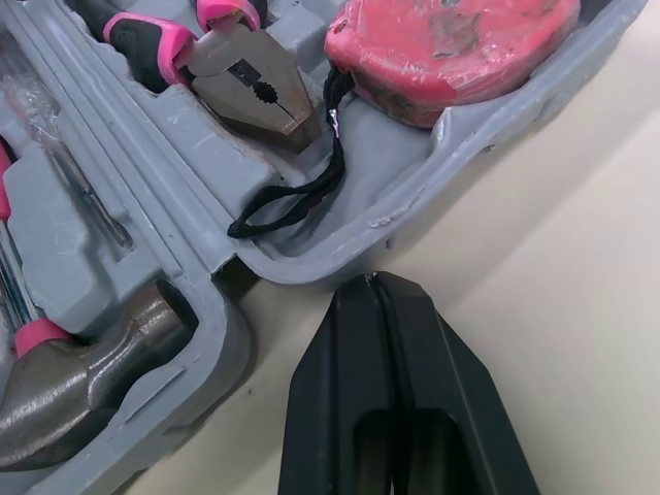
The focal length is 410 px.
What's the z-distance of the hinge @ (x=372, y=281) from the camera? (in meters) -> 0.088
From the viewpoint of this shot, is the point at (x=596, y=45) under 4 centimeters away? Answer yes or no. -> No.
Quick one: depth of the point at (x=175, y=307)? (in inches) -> 3.6
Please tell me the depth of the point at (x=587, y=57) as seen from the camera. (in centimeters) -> 9.3
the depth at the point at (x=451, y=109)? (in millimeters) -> 96
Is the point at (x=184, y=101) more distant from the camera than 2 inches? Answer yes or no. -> Yes.
